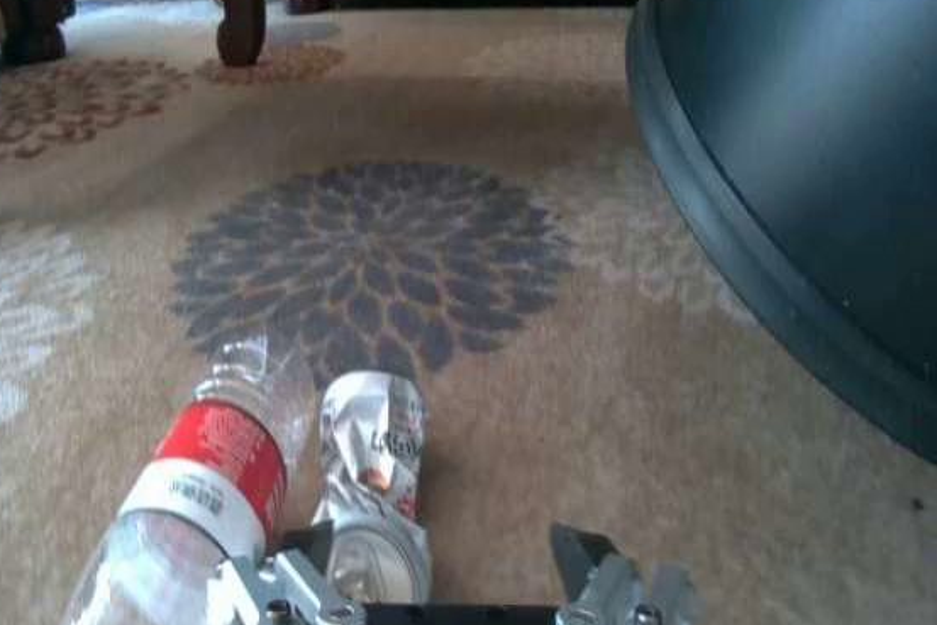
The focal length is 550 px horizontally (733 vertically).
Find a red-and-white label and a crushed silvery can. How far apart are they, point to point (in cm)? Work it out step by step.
Red-and-white label: at (217, 473), depth ≈ 23.4 cm
Crushed silvery can: at (371, 417), depth ≈ 28.4 cm
Gap in the image plane ≈ 6.3 cm
Depth gap = 28.4 - 23.4 = 5.0 cm
Straight-line distance = √(gap in the image plane² + depth gap²) = √(6.3² + 5.0²) = 8.0 cm
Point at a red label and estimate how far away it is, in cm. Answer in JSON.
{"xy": [214, 434], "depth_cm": 24.6}
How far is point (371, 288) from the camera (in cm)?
46.9
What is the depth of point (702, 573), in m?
0.267
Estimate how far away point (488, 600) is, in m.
0.263
